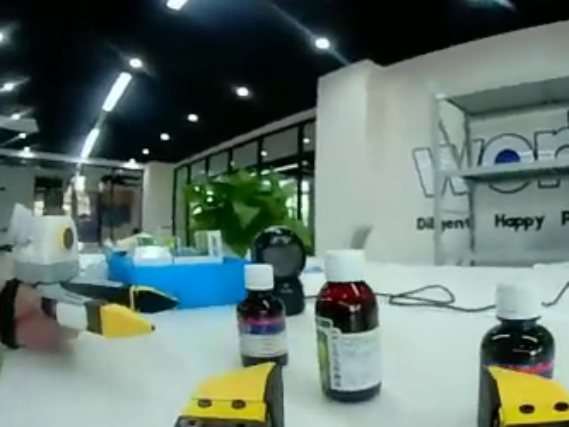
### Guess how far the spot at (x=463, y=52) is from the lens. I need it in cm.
roughly 267.1 cm

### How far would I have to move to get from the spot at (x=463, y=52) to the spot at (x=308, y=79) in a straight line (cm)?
roughly 198.4 cm

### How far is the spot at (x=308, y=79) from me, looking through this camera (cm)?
roughly 418.2 cm

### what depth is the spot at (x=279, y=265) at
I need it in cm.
roughly 55.7 cm

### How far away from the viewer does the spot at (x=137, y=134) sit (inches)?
roughly 251.1 in

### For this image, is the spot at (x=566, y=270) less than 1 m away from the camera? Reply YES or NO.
YES

